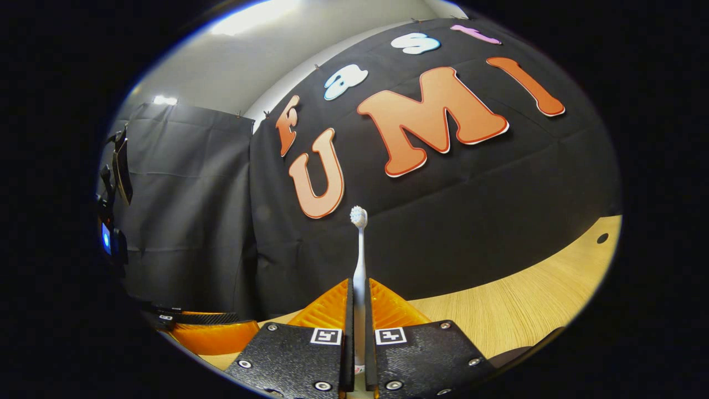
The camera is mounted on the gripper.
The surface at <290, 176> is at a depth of 82 cm.
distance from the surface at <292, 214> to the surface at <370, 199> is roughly 45 cm
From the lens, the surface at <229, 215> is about 80 cm away.
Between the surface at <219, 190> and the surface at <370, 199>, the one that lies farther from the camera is the surface at <219, 190>.
